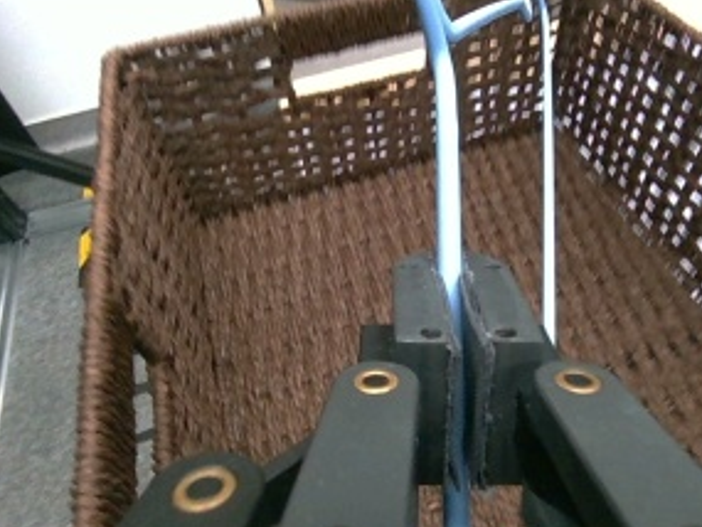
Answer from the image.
**Along the viewing direction, how far away is pixel (644, 203)?
A: 30.2 centimetres
B: 17.9 centimetres**
A

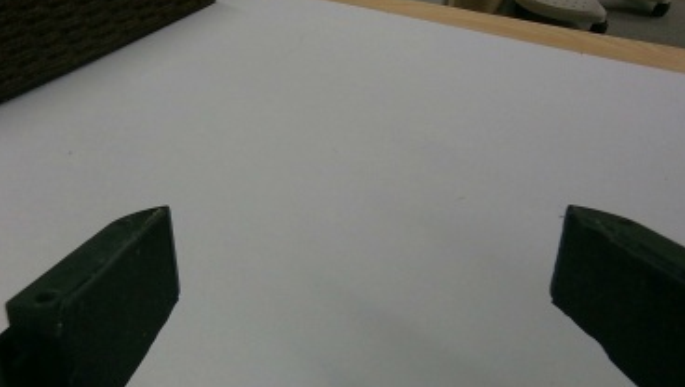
**Along the viewing direction, how far away is pixel (203, 121)?
A: 32.7 centimetres
B: 70.5 centimetres**
A

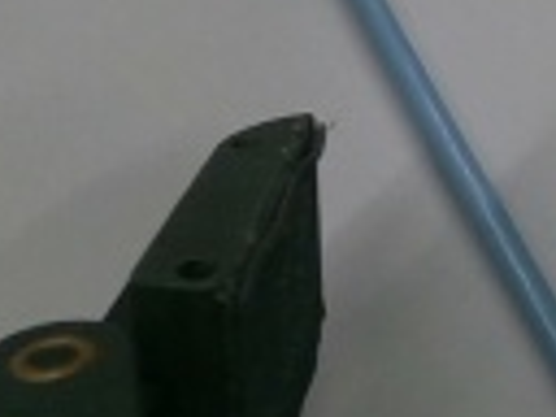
**Along the viewing direction, how far away is pixel (15, 115)?
A: 13.8 centimetres
B: 28.7 centimetres
C: 6.6 centimetres
D: 3.2 centimetres**
A

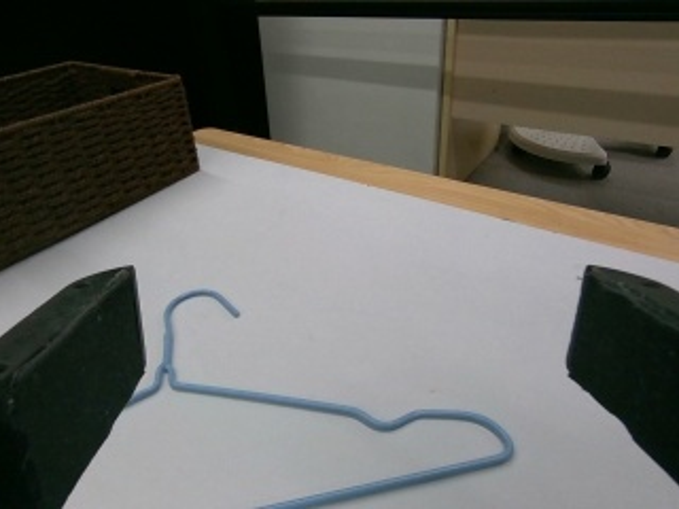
**Along the viewing direction, how far away is pixel (306, 155)?
A: 169.3 centimetres
B: 64.5 centimetres
C: 104.5 centimetres
D: 274.5 centimetres**
B

